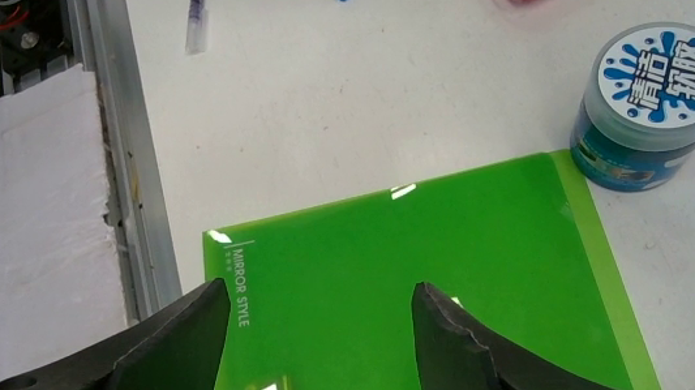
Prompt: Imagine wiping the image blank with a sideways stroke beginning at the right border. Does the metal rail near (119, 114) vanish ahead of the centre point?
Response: no

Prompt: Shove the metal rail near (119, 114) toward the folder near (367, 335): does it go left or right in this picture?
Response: right

